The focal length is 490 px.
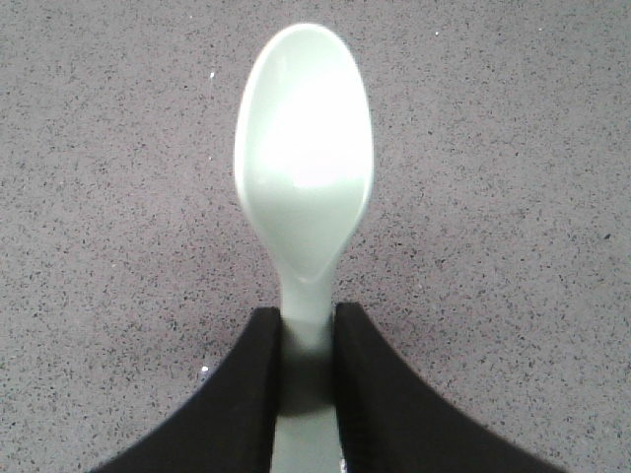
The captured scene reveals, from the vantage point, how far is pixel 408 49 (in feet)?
1.393

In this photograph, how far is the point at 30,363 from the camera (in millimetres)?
331

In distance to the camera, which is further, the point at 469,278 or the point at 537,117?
the point at 537,117

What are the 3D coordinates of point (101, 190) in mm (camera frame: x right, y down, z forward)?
(-155, -19, 374)

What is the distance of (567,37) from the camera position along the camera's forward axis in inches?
17.00

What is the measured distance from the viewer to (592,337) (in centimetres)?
34.5

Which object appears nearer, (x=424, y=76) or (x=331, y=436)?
(x=331, y=436)

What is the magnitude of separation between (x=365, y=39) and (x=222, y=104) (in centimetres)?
13.8

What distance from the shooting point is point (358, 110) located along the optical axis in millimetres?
113

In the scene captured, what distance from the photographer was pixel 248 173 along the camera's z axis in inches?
4.35

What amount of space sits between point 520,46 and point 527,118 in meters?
0.072

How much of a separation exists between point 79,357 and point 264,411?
0.300 m

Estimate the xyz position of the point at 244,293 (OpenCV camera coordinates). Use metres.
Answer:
(-0.043, 0.056, 0.350)

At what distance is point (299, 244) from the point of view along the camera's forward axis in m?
0.112

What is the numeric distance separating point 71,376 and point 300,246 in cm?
28.5

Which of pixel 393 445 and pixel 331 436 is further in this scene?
pixel 331 436

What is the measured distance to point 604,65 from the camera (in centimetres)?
42.3
